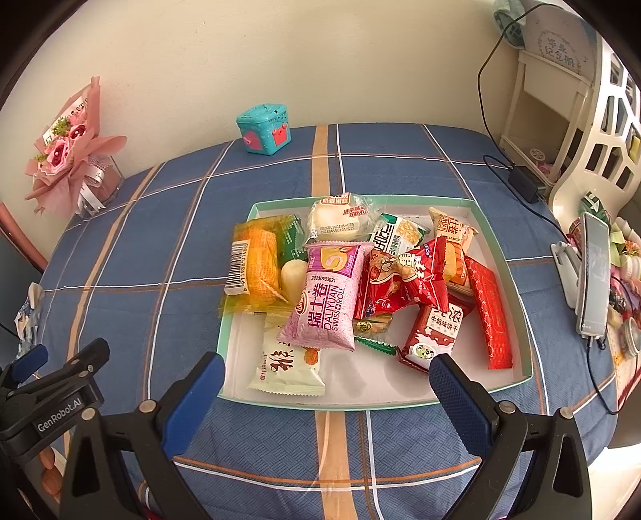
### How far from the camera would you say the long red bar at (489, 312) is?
Roughly 19.2 centimeters.

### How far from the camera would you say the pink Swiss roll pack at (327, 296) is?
Roughly 18.6 centimeters.

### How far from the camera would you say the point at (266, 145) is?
Roughly 39.8 centimeters.

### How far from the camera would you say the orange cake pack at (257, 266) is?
Roughly 20.0 centimeters.

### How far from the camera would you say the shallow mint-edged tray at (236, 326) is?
Roughly 23.7 centimeters.

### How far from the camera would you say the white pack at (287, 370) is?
Roughly 19.5 centimeters.

